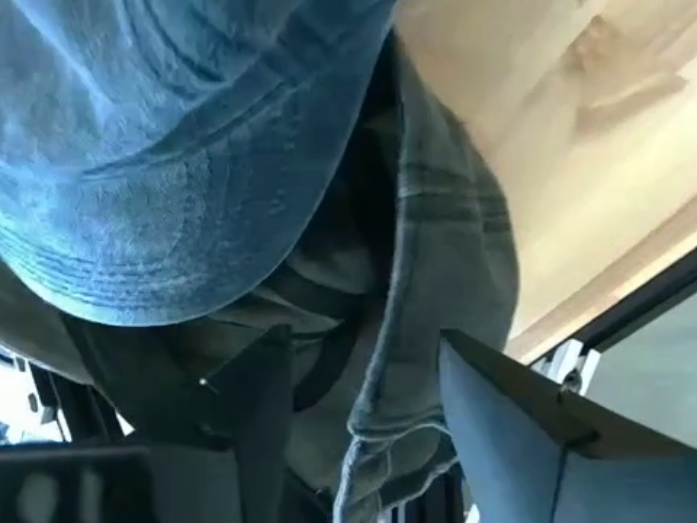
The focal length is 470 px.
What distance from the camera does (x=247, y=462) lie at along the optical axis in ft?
0.21

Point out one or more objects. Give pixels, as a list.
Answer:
- blue hat [150,160]

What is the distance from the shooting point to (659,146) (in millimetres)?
189

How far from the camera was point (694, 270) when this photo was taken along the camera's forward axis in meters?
0.23

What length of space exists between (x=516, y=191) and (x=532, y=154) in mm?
18

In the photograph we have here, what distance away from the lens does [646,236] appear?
21.8cm

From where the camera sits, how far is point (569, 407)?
70 millimetres

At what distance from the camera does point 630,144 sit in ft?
0.62

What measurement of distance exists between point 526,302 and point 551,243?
3.9 cm

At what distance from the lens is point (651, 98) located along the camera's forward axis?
178 millimetres

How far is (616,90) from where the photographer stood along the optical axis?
6.95 inches

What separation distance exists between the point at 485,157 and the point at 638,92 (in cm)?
5.7

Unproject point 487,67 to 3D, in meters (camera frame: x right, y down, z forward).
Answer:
(0.050, -0.070, 0.173)

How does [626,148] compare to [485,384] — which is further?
[626,148]

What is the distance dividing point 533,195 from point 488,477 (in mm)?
152

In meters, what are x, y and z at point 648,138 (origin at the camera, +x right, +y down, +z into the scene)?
(0.117, -0.048, 0.188)

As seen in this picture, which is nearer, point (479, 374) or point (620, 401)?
point (479, 374)

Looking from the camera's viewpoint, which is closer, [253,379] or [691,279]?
[253,379]
